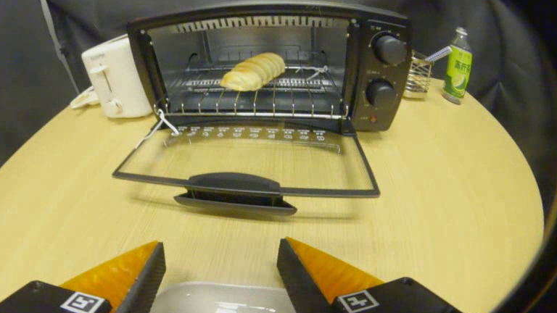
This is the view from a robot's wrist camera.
- how far between the white pop-up toaster at pixel (114, 79) and the black toaster oven at pixel (381, 70)
[cm] Reply in plain English.
- It's about 37.2 cm.
- Is the black toaster oven at pixel (381, 70) at less than 60 cm from the camera? Reply YES or NO.
- YES
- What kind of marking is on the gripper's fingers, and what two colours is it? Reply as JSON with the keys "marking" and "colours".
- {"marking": "square fiducial tag", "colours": ["black", "white"]}
- Which of the black handle at pixel (235, 186) and the white pop-up toaster at pixel (114, 79) is at the front, depth-wise? Reply in plain English.
- The closer one is the black handle.
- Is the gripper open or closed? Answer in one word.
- Open
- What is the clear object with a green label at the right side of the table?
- A bottle
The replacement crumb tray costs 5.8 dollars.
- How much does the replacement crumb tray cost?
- 5.8 dollars
